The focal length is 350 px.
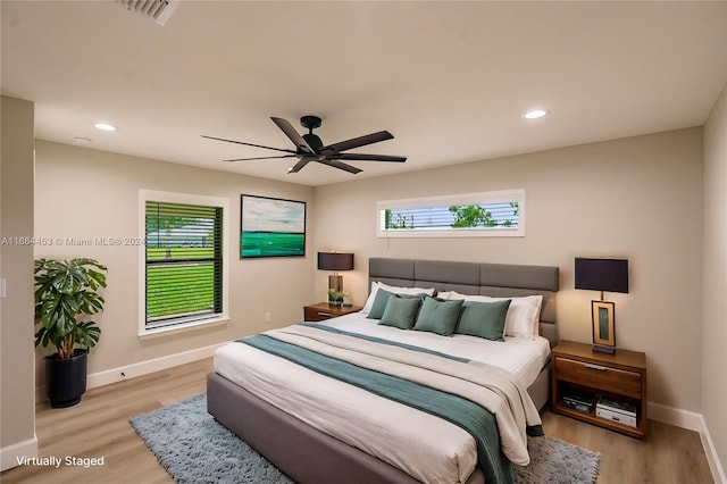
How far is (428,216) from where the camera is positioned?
4.65 m

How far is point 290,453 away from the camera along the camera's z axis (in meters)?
2.22

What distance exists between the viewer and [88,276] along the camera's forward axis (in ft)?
11.1

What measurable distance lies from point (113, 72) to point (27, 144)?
1.01 meters

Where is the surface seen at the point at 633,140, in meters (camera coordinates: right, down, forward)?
(2.47, -0.93, 3.16)

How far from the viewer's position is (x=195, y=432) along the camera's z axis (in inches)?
110

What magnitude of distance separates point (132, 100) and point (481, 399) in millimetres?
3015

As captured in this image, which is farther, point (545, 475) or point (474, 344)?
point (474, 344)

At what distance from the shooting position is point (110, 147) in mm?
3605

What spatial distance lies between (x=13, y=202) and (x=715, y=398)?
196 inches

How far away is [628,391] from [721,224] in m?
1.43

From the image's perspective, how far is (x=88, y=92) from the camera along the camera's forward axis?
230 centimetres

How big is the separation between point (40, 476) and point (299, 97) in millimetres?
3067

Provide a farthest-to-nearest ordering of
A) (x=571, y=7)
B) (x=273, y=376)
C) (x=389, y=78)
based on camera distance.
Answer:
(x=273, y=376), (x=389, y=78), (x=571, y=7)

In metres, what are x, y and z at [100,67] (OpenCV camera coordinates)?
(-1.50, -1.00, 1.97)

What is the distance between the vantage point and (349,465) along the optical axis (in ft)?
6.11

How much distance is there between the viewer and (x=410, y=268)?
15.0ft

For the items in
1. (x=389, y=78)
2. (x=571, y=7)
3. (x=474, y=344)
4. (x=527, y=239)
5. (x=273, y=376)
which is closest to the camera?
(x=571, y=7)

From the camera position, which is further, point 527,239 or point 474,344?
point 527,239

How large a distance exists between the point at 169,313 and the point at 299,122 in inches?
123

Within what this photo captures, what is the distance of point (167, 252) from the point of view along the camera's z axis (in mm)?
4289

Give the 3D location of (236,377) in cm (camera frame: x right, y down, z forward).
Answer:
(-101, 108, 275)
